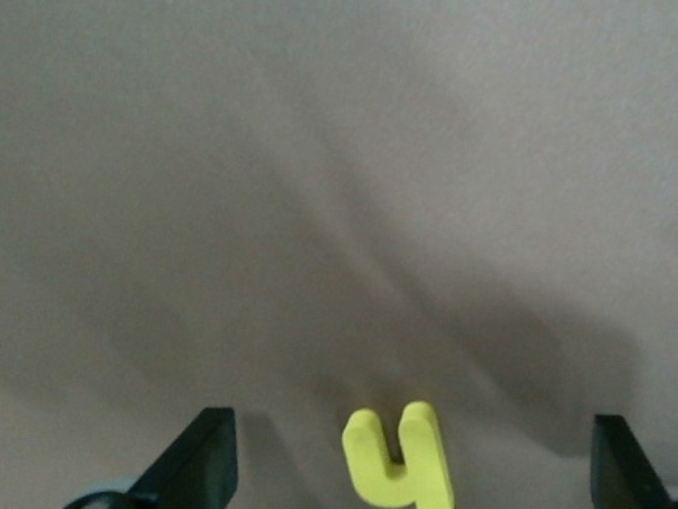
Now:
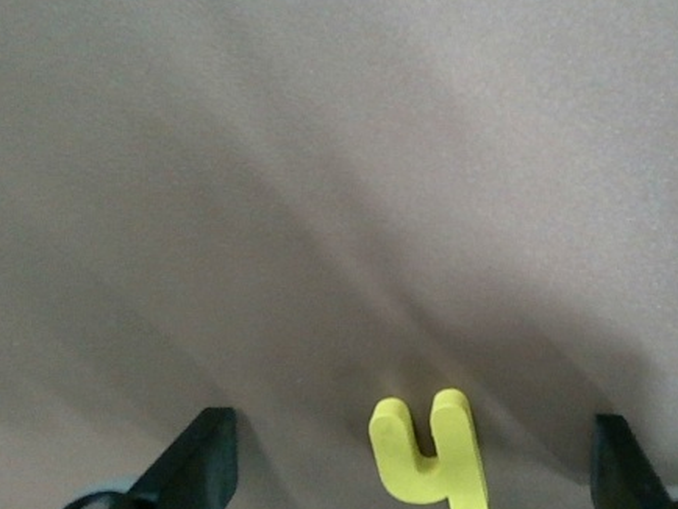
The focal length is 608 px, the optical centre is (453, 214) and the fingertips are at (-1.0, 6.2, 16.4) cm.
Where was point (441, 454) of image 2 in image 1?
[408, 462]
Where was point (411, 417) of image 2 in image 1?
[382, 427]
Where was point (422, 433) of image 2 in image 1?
[392, 442]
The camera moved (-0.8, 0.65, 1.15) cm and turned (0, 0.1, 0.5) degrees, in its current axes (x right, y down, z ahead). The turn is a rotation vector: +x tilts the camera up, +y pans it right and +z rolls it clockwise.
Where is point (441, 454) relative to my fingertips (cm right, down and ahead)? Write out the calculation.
In image 1: (408, 462)
Lens distortion: small
With the camera's turn undone = (408, 462) rotated by (0, -0.1, -0.5) degrees = (409, 462)
Disparity in x = 409 − 441 = -32 px
Pixels from centre = 409 − 453 = -44 px
Depth = (focal length × move right − pixels from centre × move ahead) / disparity = (608 × (-0.8) − (-44) × 1.15) / (-32) = (-486.4 − (-50.6)) / (-32) = -435.8 / (-32) = 13.6 cm
Right of the camera = (x − centre x) × depth / focal length = (441 − 453) × 13.6 / 608 = -0.3 cm
Down from the camera = (y − centre y) × depth / focal length = (454 − 214) × 13.6 / 608 = 5.4 cm
Offset = (right, down, depth) − fingertips = (-0.3, 5.4, 13.6) − (-1.0, 6.2, 16.4) = (0.7, -0.8, -2.8) cm
Is that point where the fingertips would close? maybe
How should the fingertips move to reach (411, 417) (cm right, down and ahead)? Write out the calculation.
In image 1: (382, 427)
Lens distortion: small
With the camera's turn undone = (382, 427) rotated by (0, -0.1, -0.5) degrees = (383, 428)
Disparity in x = 383 − 411 = -28 px
Pixels from centre = 383 − 453 = -70 px
Depth = (focal length × move right − pixels from centre × move ahead) / disparity = (608 × (-0.8) − (-70) × 1.15) / (-28) = (-486.4 − (-80.5)) / (-28) = -405.9 / (-28) = 14.5 cm
Right of the camera = (x − centre x) × depth / focal length = (411 − 453) × 14.5 / 608 = -1.0 cm
Down from the camera = (y − centre y) × depth / focal length = (417 − 214) × 14.5 / 608 = 4.8 cm
Offset = (right, down, depth) − fingertips = (-1.0, 4.8, 14.5) − (-1.0, 6.2, 16.4) = (0.0, -1.4, -1.9) cm
Is that point where the fingertips would close? maybe
